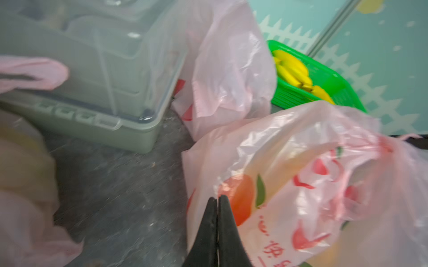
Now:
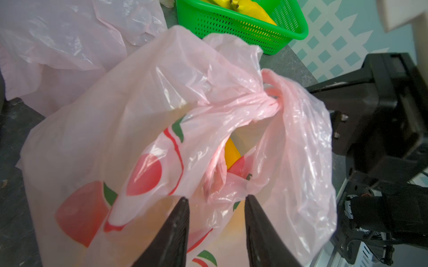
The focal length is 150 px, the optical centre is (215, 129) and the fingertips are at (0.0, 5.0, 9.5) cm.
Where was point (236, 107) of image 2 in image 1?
[365, 150]
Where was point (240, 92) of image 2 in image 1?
[365, 142]
